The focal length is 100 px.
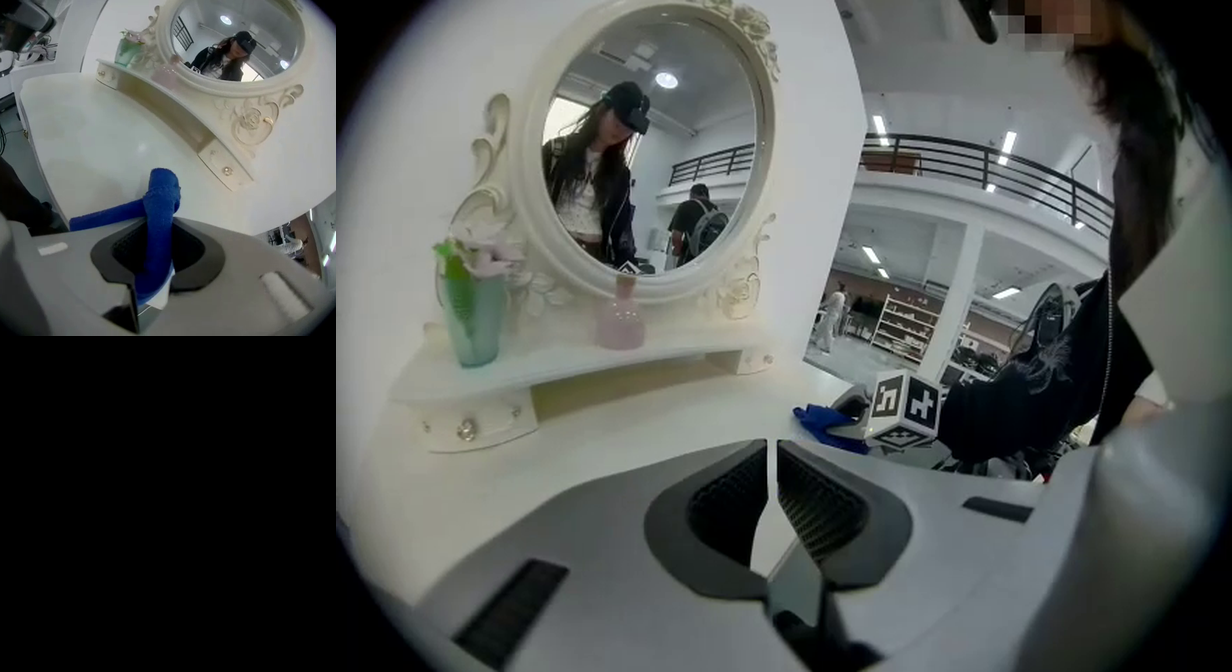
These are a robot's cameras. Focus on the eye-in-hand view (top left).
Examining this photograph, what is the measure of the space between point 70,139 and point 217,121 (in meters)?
0.394

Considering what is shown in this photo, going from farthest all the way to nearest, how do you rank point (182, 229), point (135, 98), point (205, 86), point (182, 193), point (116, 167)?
point (135, 98) > point (205, 86) > point (182, 193) > point (116, 167) > point (182, 229)

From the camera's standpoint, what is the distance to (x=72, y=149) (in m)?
0.104

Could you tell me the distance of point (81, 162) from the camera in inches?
4.11

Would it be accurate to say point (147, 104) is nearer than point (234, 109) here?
No

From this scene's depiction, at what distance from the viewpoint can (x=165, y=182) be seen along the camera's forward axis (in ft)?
0.339

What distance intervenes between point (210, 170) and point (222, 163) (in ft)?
0.131

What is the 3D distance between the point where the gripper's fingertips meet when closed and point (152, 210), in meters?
0.021

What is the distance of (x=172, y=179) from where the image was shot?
0.109 metres

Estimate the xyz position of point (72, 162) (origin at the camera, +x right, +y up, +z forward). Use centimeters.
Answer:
(-12.3, 0.7, 9.6)

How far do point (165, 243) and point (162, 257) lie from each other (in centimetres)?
1.3

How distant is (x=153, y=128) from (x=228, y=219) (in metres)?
0.300

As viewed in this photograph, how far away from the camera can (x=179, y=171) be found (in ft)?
0.673

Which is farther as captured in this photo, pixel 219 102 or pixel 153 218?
pixel 219 102

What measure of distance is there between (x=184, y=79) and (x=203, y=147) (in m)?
0.246

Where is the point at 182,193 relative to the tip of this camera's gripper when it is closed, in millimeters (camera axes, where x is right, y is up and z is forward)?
(41, 7, 69)

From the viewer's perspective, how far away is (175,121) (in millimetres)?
352

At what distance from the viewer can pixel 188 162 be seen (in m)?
0.242

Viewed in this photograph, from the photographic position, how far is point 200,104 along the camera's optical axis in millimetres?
304

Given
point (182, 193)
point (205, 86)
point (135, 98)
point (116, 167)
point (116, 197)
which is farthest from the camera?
point (135, 98)

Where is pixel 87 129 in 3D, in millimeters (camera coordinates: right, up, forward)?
(-141, 69, 137)

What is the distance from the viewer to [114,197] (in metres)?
0.108

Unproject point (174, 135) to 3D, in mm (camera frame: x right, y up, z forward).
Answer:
(19, 94, 285)

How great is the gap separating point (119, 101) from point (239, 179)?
419 mm

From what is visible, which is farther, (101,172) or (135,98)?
(135,98)

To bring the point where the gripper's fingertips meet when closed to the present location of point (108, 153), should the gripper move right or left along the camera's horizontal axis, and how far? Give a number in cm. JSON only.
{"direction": "left", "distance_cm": 7.6}

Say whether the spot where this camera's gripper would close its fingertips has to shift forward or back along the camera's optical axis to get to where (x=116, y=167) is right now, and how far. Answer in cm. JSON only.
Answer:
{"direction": "forward", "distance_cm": 2.7}
